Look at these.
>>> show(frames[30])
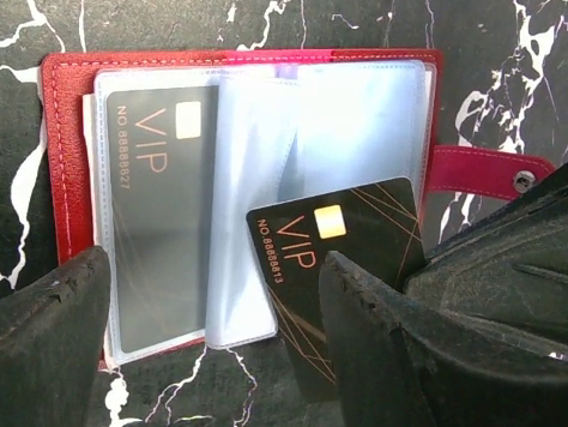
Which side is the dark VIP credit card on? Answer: left
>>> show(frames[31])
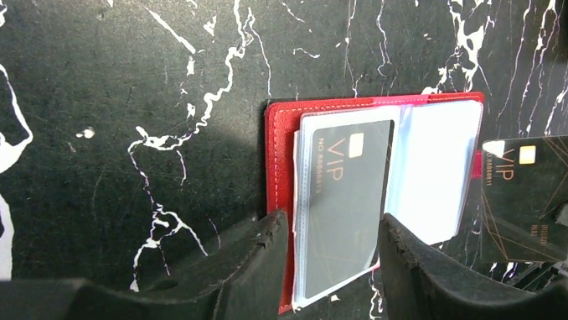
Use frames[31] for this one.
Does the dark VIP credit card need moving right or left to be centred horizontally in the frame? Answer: left
